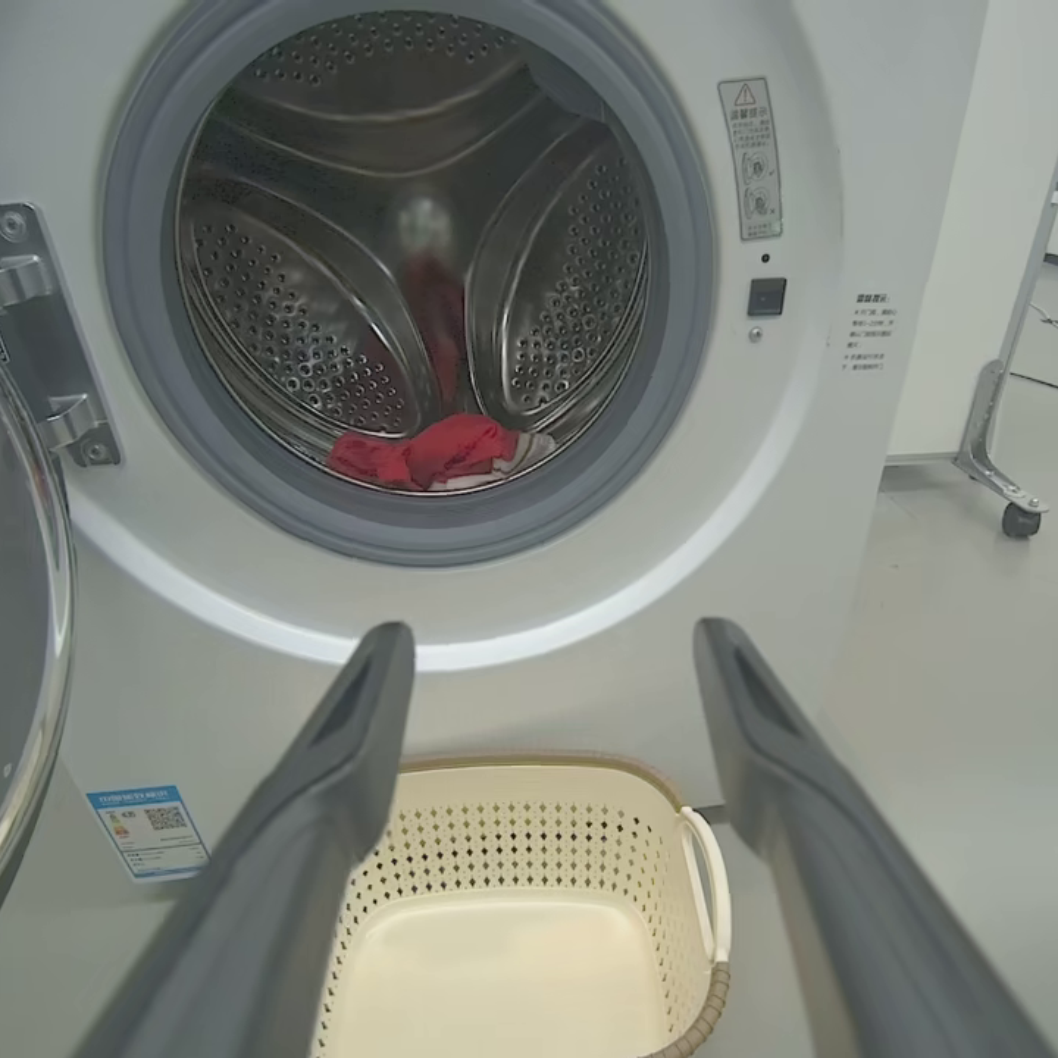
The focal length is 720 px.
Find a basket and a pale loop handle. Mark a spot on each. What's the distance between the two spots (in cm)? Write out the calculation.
Basket: at (531, 935), depth: about 51.5 cm
Pale loop handle: at (713, 905), depth: about 40.7 cm
Difference across the image: about 13.2 cm
Depth difference = 51.5 - 40.7 = 10.8 cm
Straight-line distance = sqrt(difference across the image^2 + depth difference^2) = sqrt(13.2^2 + 10.8^2) = 17.1 cm
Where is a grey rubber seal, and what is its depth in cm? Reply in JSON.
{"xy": [381, 526], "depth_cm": 43.7}
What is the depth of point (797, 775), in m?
0.072
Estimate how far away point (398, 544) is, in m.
0.443
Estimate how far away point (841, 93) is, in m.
0.332
